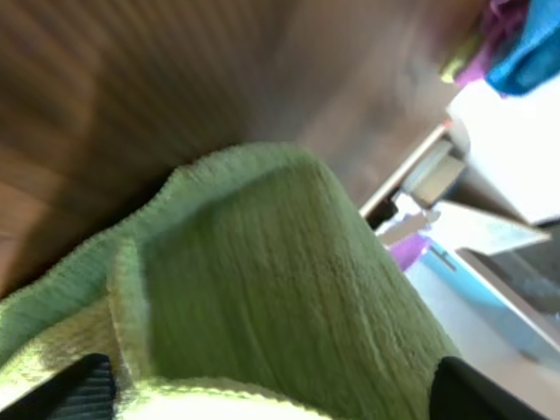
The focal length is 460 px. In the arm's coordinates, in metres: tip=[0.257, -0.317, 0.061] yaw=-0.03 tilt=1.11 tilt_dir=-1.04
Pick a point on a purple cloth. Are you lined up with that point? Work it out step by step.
Purple cloth: at (505, 14)
Where the gripper would land if lowered vertically: (38, 148)
Offset right in the picture ≈ 0.325 m
Offset up in the picture ≈ -0.217 m, ignoring height (the point only appears above the landing spot because of the viewpoint)
Picture right, in the arm's axes = (cos(yaw), sin(yaw)) = (cos(-0.03), sin(-0.03)) = (1.000, -0.030)
Picture up, in the arm's axes = (-sin(yaw), cos(yaw)) = (0.030, 1.000)
Move = offset right × picture right + offset up × picture up = 0.325 × (1.000, -0.030) + (-0.217) × (0.030, 1.000) = (0.318, -0.227) m
New position = tip + move = (0.257, -0.317) + (0.318, -0.227) = (0.575, -0.544) m
Length of the move = √(0.318² + (-0.227)²) = 0.391 m
Lined up (within 0.02 m)? 0.391 ≥ 0.02, so no
